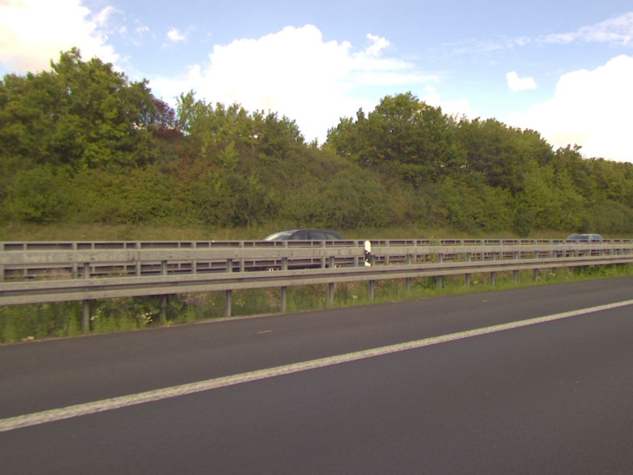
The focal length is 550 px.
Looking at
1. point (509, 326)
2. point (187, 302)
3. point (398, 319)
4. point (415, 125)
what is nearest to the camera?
point (509, 326)

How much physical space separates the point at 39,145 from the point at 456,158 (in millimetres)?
37326

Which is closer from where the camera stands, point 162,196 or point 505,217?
point 162,196

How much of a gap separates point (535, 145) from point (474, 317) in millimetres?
64485

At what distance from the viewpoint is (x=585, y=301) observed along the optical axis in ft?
39.5

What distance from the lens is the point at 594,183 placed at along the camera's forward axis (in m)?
73.3

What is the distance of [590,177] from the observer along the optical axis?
244 feet

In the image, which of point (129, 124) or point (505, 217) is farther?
point (505, 217)

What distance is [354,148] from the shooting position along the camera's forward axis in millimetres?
53255

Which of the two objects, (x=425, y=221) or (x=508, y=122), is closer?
(x=425, y=221)

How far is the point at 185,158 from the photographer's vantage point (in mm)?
40002

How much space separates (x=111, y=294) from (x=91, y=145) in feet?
99.4

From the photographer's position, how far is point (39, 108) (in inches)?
1394

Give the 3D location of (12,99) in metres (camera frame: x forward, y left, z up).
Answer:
(35.82, 19.71, 8.58)

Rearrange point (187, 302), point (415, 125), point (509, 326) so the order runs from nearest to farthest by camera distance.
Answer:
1. point (509, 326)
2. point (187, 302)
3. point (415, 125)

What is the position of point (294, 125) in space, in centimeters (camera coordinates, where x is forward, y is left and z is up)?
(5424, 213, 1064)

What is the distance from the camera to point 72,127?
35.3m

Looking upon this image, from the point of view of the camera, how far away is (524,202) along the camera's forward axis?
58961mm

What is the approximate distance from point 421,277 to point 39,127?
28466 millimetres

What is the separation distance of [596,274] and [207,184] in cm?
2688

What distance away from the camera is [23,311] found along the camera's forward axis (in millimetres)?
8763

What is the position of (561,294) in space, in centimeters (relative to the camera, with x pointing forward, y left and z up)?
(1366, -606, -135)

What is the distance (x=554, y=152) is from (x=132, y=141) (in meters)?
52.4
